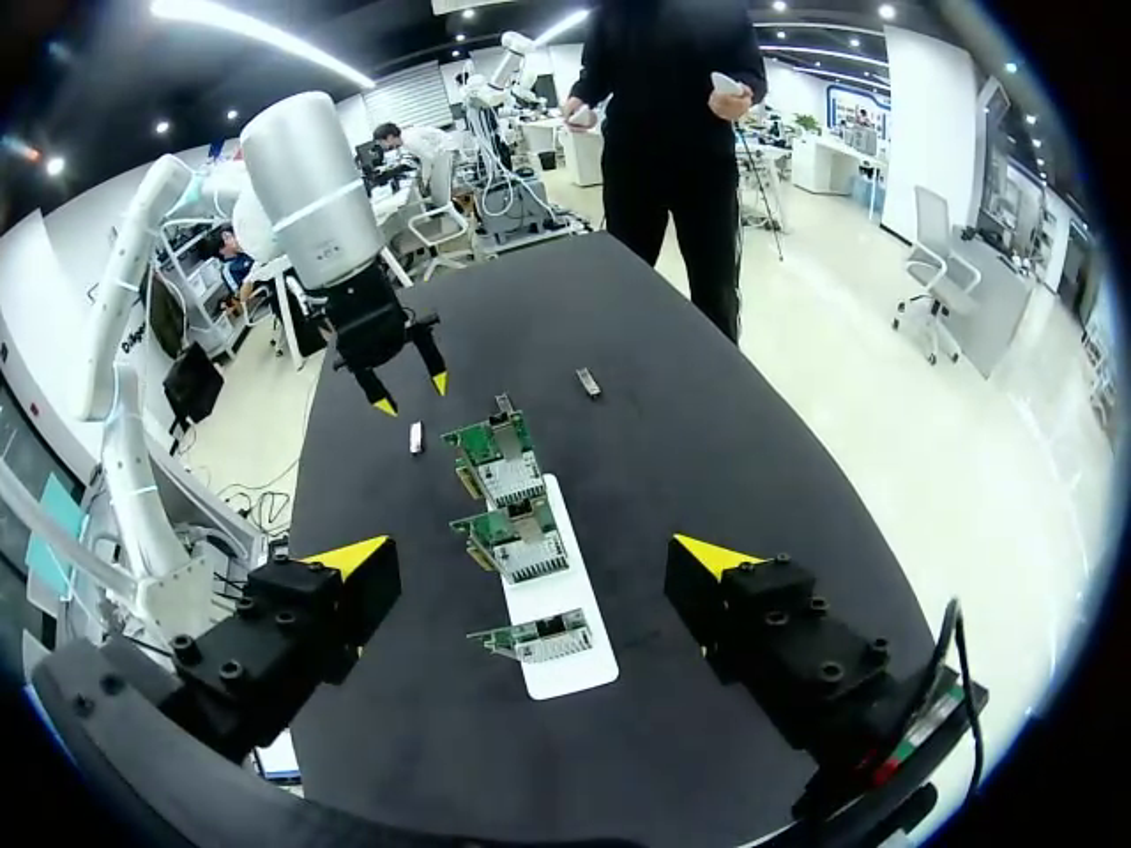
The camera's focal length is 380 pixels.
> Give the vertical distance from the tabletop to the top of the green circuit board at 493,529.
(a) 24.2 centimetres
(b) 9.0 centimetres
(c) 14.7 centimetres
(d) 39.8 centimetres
c
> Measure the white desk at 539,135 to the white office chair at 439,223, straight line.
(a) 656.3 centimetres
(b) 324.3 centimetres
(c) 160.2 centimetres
b
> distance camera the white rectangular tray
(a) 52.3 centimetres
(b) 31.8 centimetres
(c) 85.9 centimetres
b
